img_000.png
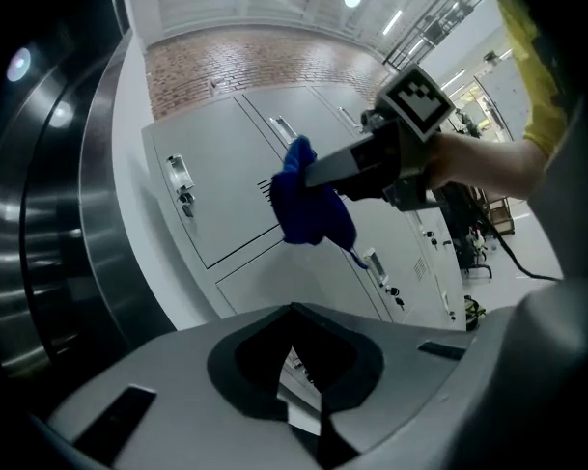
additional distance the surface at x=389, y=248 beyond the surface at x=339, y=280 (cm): 5.8
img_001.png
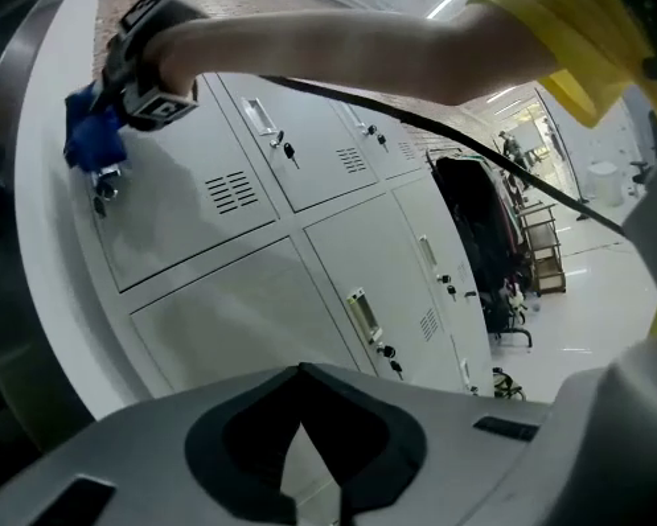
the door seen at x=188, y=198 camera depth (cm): 24.0
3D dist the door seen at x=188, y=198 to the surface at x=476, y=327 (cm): 92.2
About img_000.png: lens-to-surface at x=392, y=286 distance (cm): 35.9
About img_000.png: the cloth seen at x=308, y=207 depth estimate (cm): 18.3
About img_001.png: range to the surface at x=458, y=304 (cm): 58.4
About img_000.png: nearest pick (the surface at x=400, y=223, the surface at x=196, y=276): surface at x=196, y=276
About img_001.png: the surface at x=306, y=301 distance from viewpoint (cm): 31.5
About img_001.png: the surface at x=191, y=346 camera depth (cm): 21.3
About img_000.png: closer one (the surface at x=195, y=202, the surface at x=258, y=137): surface at x=195, y=202
